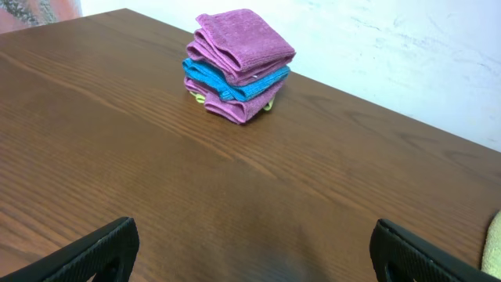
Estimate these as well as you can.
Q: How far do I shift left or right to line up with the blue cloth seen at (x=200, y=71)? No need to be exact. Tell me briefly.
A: Best guess: 75 mm left.
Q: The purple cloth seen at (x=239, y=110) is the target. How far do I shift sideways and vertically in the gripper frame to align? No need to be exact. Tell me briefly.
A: You'd move 20 mm left and 53 mm down.
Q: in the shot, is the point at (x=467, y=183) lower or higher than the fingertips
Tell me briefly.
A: In the shot, the point at (x=467, y=183) appears higher than the fingertips.
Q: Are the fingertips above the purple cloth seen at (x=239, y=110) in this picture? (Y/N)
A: N.
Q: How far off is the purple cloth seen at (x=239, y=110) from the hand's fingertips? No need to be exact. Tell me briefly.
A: It measures 293 mm.
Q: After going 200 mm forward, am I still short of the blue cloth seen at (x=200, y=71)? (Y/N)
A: Y
